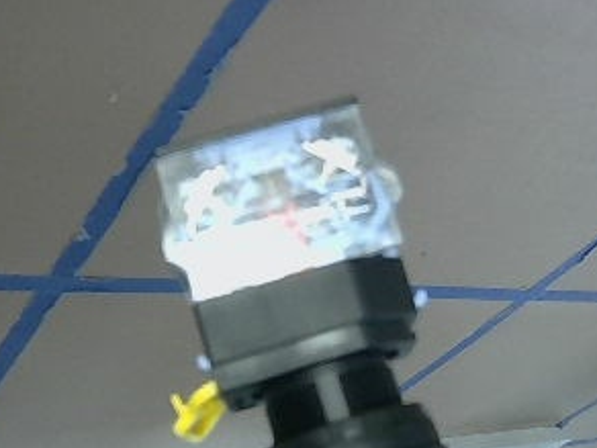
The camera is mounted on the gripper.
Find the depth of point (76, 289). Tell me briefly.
Estimated at 32.6 centimeters.
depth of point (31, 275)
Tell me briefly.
Around 31.0 centimeters.
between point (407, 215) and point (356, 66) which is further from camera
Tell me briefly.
Point (407, 215) is deeper.
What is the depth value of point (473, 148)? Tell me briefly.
I'd estimate 32.8 centimeters.
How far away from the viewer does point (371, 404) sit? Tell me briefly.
Looks like 13.8 centimeters.
